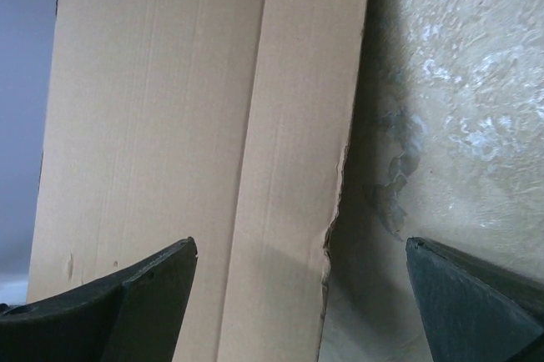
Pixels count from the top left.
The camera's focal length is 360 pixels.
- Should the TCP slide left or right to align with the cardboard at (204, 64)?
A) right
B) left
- B
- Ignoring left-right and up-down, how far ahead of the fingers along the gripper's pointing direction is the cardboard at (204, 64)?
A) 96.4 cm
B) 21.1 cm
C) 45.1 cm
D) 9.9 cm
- D
